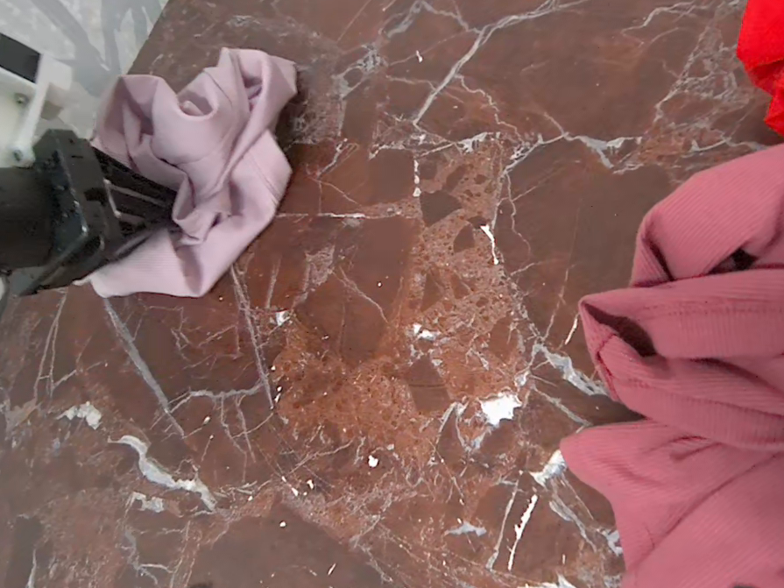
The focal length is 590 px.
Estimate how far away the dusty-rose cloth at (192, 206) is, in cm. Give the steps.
Physical span ≈ 15.3 cm
Opposite edges: (190, 295), (195, 78)
Span in pixels = √((195 - 190)² + (295 - 78)²) = 217 px
Distance = focal length · physical span / span in pixels = 590 · 15.3 / 217 = 41.6 cm
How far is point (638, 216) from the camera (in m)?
0.31
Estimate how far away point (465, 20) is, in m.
0.43
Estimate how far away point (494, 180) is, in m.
0.36
